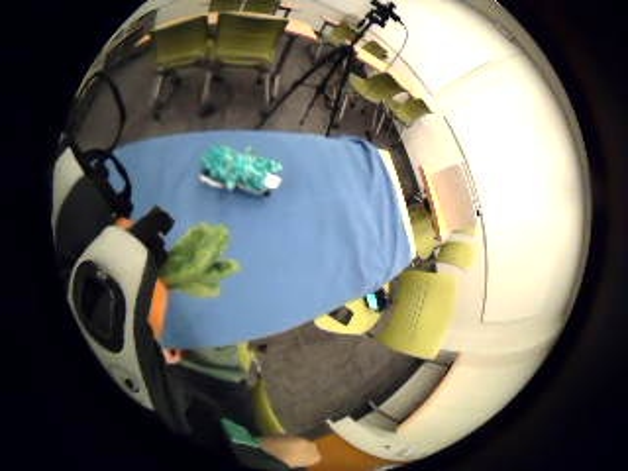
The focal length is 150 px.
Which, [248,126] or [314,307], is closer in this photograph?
[314,307]

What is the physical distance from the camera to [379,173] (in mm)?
463

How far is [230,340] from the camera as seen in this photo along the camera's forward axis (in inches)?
8.78

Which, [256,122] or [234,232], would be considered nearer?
[234,232]

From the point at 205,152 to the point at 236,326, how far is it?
362mm

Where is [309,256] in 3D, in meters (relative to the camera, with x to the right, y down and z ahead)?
(-0.022, 0.065, 0.325)

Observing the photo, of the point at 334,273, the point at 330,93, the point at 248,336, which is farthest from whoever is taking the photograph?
the point at 330,93

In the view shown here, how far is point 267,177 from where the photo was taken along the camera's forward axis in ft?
0.86

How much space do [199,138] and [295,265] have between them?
35.2 cm

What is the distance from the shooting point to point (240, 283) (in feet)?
0.82

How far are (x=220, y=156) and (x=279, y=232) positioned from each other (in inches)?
7.67

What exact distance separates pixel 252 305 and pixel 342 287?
21.6 centimetres

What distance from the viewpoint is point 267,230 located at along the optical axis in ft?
0.95

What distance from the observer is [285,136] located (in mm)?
323

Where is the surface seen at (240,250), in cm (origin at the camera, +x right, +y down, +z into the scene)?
(-14.9, 4.5, 26.0)

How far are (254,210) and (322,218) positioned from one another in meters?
0.15

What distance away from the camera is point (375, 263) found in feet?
1.37

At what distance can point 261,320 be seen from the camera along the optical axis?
0.26m

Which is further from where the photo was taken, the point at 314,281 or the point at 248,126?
the point at 248,126

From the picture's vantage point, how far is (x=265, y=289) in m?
0.27

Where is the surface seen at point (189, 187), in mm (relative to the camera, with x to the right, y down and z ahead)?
(-249, -76, 220)

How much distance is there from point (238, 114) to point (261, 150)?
1145mm

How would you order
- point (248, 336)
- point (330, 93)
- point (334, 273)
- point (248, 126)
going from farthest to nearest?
point (330, 93) > point (248, 126) > point (334, 273) > point (248, 336)
